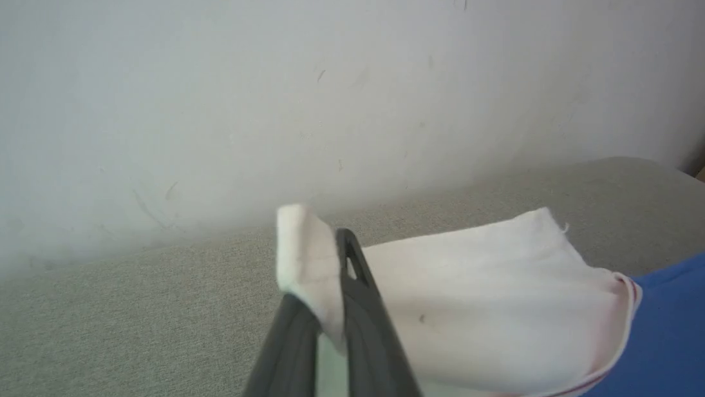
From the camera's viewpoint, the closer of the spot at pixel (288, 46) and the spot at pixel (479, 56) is the spot at pixel (288, 46).
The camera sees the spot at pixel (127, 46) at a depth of 11.0 in.
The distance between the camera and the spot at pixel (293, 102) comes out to 14.4 in.
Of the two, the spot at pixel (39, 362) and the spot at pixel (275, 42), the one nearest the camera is the spot at pixel (39, 362).
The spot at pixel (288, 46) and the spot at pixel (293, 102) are 2.5 in apart.
